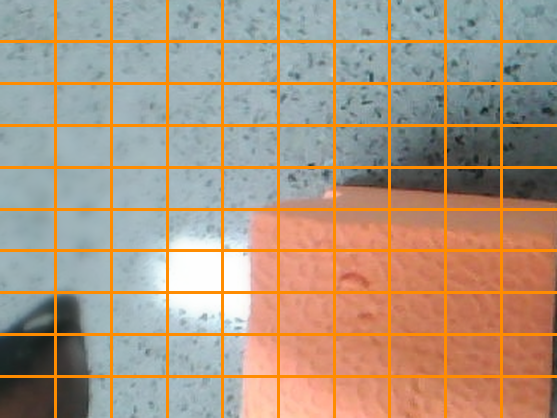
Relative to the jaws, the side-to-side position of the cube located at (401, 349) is 0.011 m to the right.
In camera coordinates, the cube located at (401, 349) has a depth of 0.141 m.
